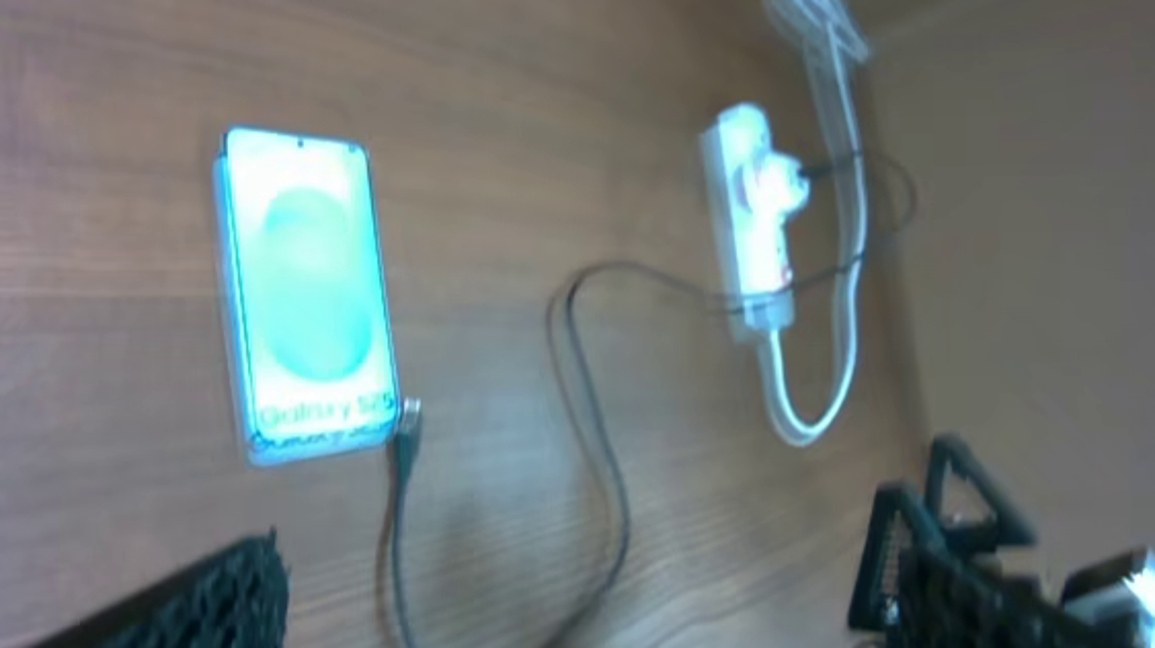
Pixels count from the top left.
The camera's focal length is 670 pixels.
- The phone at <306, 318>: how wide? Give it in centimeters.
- I'd say 7.3 cm.
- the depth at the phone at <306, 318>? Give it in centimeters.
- About 31.2 cm from the camera.
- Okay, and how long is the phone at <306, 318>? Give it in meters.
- around 0.154 m
